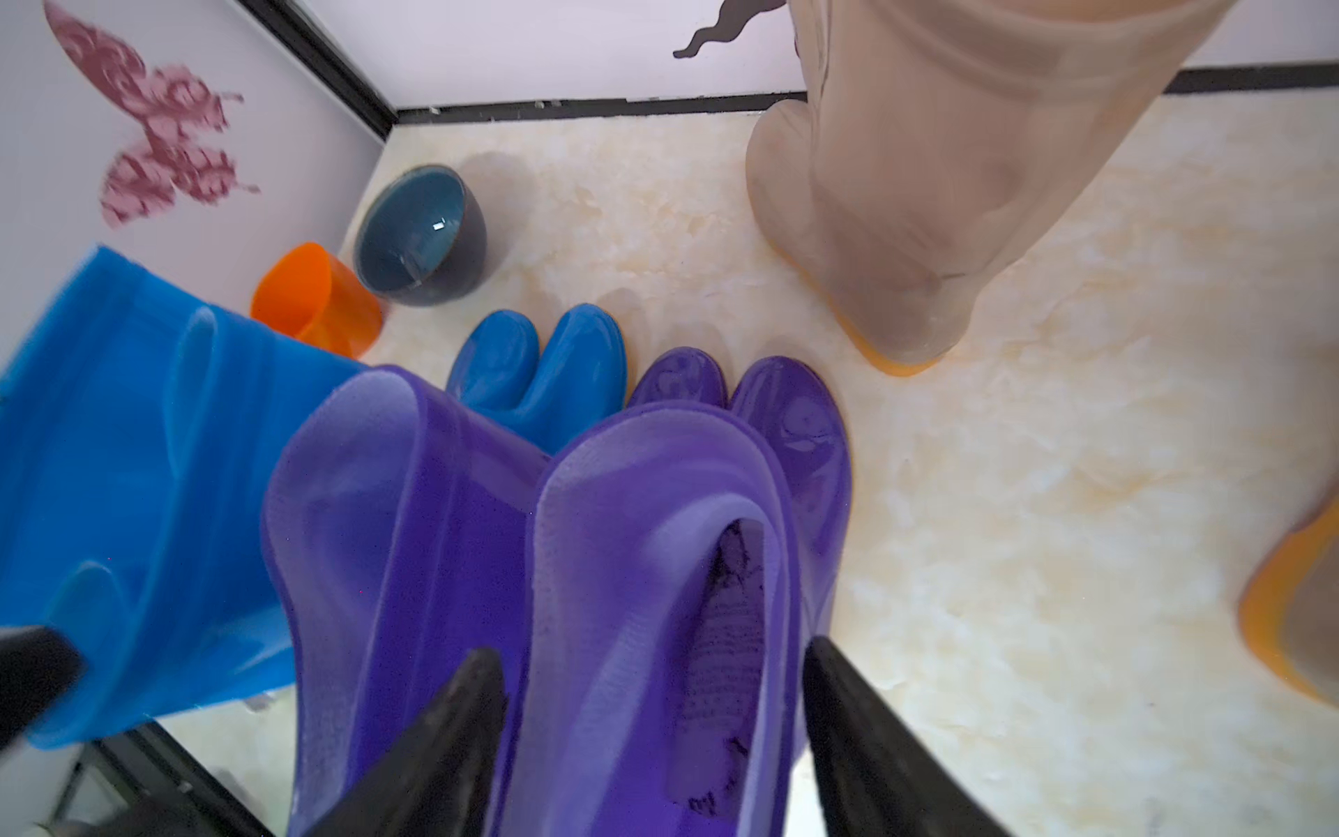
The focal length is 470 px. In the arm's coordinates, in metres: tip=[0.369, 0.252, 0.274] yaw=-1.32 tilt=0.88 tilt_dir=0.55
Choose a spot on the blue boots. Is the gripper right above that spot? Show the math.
Blue boots: at (541, 384)
Spot straight below the gripper: (780, 620)
Gap right in the image ≈ -0.158 m
Gap up in the image ≈ 0.154 m
Image right, in the arm's axes = (cos(yaw), sin(yaw)) = (cos(-1.32), sin(-1.32)) = (0.248, -0.969)
Image up, in the arm's axes = (-sin(yaw), cos(yaw)) = (0.969, 0.248)
Move = gap right * image right + gap up * image up = -0.158 * (0.248, -0.969) + 0.154 * (0.969, 0.248) = (0.110, 0.191) m
Goal = tip + move = (0.369, 0.252) + (0.110, 0.191) = (0.479, 0.443) m
Distance to move = sqrt(0.110^2 + 0.191^2) = 0.220 m
Lined up (within 0.02 m)? 0.220 >= 0.02, so no
